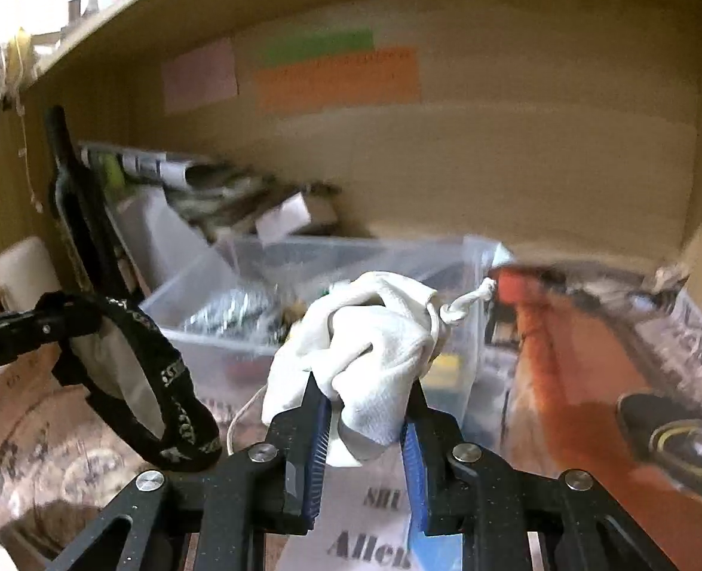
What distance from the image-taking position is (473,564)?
4.7 cm

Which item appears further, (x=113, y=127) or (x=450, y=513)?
(x=113, y=127)

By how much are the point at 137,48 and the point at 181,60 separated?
0.332 ft

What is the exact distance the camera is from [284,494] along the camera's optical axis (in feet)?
0.225

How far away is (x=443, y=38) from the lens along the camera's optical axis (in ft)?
1.012

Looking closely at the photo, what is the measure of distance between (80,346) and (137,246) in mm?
228

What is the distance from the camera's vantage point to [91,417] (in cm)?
25.4

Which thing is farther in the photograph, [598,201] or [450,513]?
[598,201]

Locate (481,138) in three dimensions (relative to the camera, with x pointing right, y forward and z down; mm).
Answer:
(136, 349, -155)

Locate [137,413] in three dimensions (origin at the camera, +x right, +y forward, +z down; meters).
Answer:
(-0.132, 0.190, 0.078)

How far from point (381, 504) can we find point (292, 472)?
14.4 centimetres

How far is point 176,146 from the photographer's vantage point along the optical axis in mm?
497

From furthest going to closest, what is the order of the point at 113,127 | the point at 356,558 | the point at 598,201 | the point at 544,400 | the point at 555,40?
the point at 113,127, the point at 598,201, the point at 555,40, the point at 544,400, the point at 356,558

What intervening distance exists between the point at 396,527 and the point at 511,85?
0.388m

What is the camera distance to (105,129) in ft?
1.474

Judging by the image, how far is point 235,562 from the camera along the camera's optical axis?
4.6cm

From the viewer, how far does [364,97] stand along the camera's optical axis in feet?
1.227
